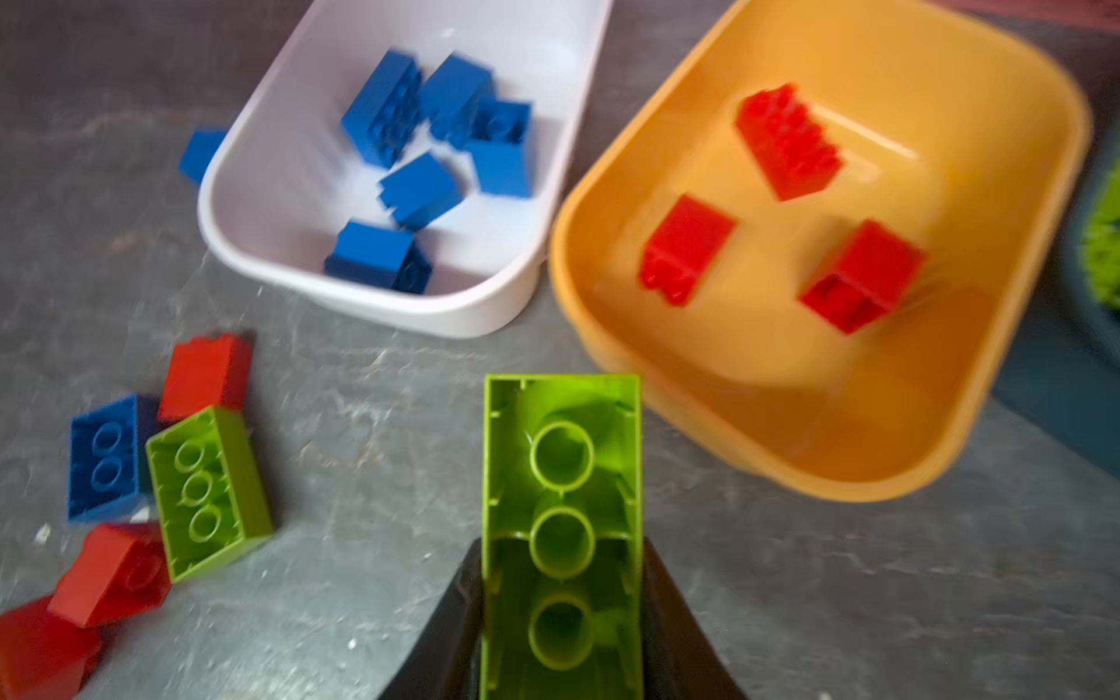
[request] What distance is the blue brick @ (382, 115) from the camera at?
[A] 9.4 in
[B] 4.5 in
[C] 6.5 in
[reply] A
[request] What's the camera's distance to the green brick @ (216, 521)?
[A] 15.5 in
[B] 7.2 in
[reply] B
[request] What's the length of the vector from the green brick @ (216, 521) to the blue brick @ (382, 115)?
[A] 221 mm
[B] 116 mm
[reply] A
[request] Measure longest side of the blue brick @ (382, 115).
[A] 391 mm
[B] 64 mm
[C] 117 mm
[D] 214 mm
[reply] B
